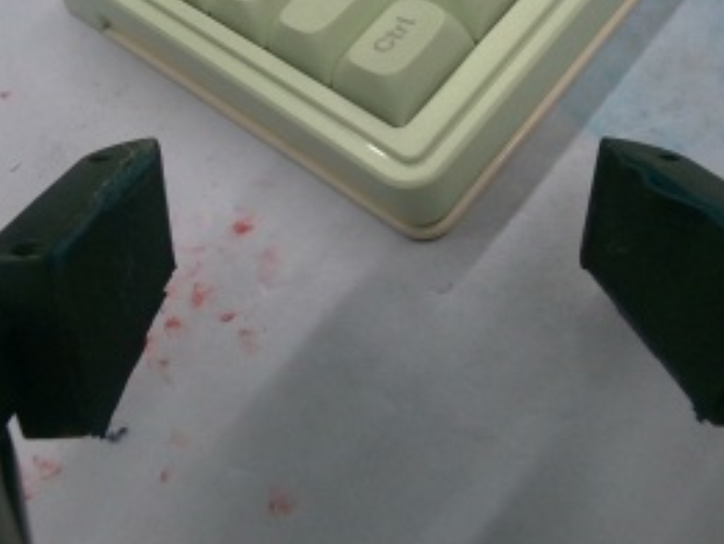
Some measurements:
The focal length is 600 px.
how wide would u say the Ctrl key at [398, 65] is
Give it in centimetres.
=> Approximately 2.2 centimetres
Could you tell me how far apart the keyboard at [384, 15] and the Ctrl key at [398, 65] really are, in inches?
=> Approximately 0.5 inches
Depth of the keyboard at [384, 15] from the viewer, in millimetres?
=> Approximately 114 millimetres
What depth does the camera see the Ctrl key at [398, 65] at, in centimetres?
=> Approximately 10.7 centimetres
